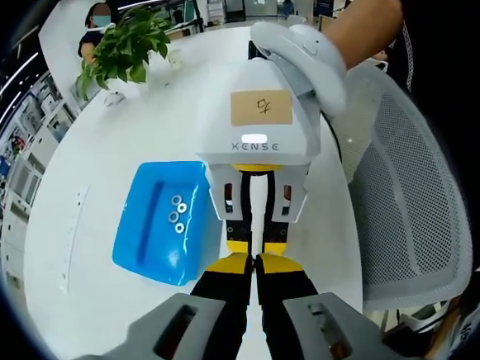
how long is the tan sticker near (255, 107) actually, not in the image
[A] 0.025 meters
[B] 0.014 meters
[A]
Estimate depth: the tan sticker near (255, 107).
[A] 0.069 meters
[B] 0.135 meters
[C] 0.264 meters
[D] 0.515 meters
[A]
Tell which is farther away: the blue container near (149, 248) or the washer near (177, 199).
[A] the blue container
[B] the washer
[B]
